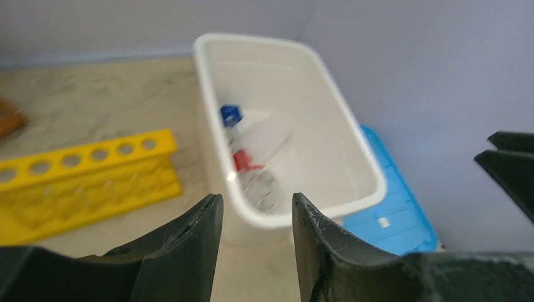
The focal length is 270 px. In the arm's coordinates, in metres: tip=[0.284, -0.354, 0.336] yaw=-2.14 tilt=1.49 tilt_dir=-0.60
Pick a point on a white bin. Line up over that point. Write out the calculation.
White bin: pixel (264, 73)
Going straight down, the gripper lands at: (191, 295)
Gap right in the image ≈ 0.061 m
Gap up in the image ≈ 0.376 m
Image right, in the arm's axes = (cos(yaw), sin(yaw)) = (cos(-2.14), sin(-2.14)) = (-0.539, -0.842)
Image up, in the arm's axes = (-sin(yaw), cos(yaw)) = (0.842, -0.539)
Move = gap right · image right + gap up · image up = 0.061 · (-0.539, -0.842) + 0.376 · (0.842, -0.539) = (0.284, -0.254) m
New position = tip + move = (0.284, -0.354) + (0.284, -0.254) = (0.568, -0.608) m
Length of the move = √(0.284² + (-0.254)²) = 0.381 m
Lined up before the move (within 0.02 m)? 0.381 ≥ 0.02, so no
